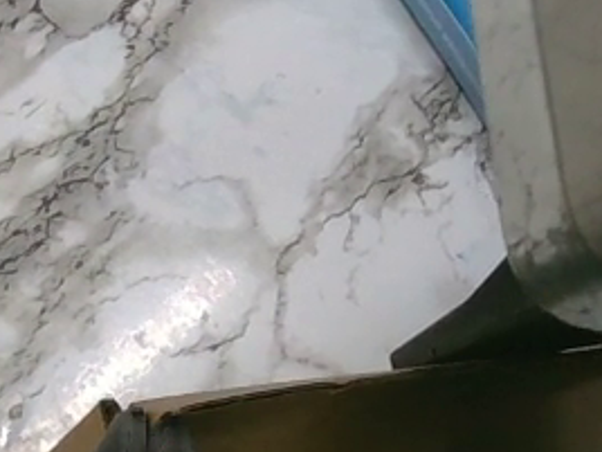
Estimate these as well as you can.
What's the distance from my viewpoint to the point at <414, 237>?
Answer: From the lens, the point at <414, 237> is about 322 mm away.
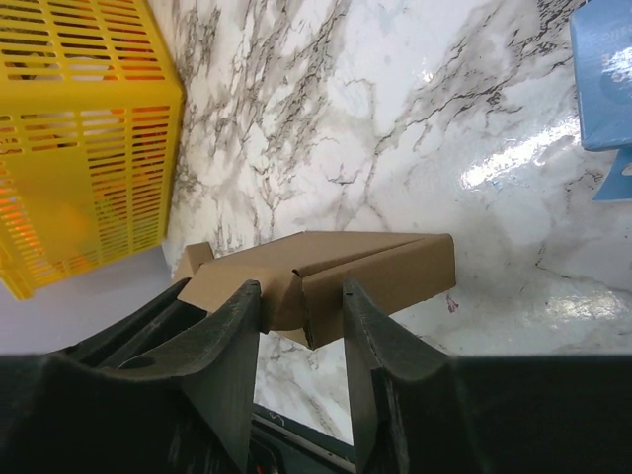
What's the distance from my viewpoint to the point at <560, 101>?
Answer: From the lens, the point at <560, 101> is about 129 mm away.
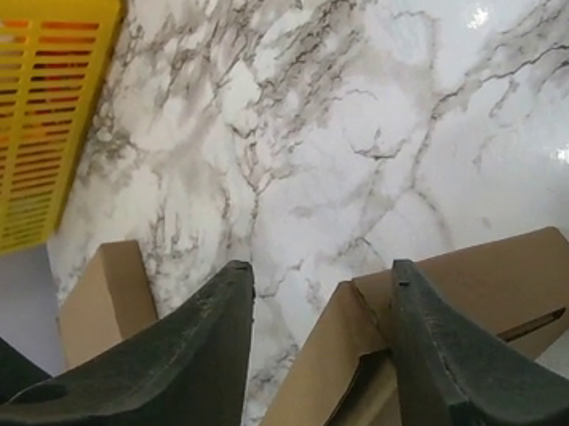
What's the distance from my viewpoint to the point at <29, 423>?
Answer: From the lens, the point at <29, 423> is about 48 mm away.
